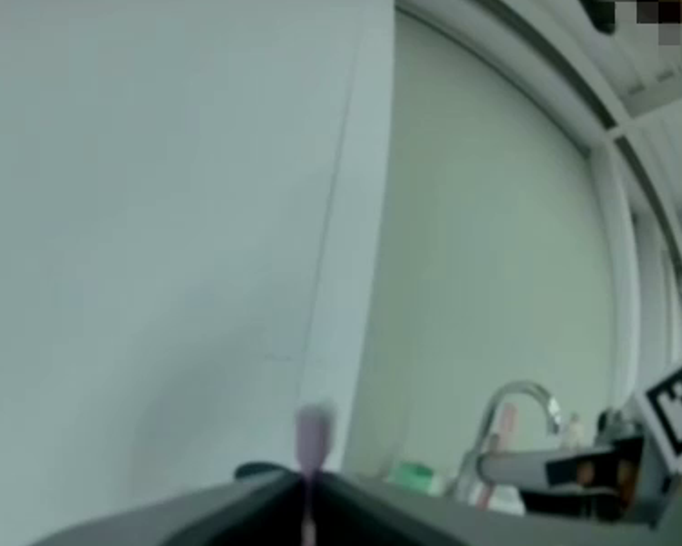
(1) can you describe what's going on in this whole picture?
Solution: it's a low, upward-tilted view of a room with pale walls and a white ceiling, curved by the wide lens. the gripper's dark jaws are at the bottom with a blurry pinkish-purple thing between them. over on the right there's a shiny curved tap, some small clutter and part of a grey arm with a black and white marker.
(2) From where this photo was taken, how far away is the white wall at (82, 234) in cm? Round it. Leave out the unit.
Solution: 31
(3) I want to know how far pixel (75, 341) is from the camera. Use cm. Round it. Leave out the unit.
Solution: 27
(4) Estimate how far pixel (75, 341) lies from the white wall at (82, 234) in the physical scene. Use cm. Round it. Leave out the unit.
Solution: 16
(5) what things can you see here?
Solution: gripper jaws, tap, pale walls, ceiling, black and white marker, small clutter
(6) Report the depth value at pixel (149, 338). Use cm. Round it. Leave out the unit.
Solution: 31
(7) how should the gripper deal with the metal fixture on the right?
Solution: leave the tap where it is and steer around it, since it's likely fixed in place.
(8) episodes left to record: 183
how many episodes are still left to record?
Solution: 183 episodes
